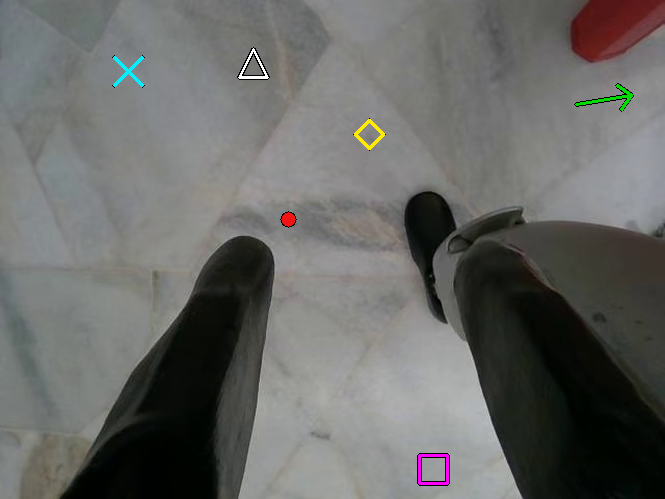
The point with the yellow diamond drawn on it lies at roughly 24.6 inches from the camera.
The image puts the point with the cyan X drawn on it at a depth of 26.7 inches.
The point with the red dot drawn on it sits 25.9 inches from the camera.
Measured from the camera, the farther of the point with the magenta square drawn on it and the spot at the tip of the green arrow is the point with the magenta square drawn on it.
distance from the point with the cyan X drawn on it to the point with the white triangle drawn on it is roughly 8.3 inches
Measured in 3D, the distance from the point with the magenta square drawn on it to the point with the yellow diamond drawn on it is 21.0 inches.
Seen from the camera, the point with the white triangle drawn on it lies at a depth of 25.3 inches.
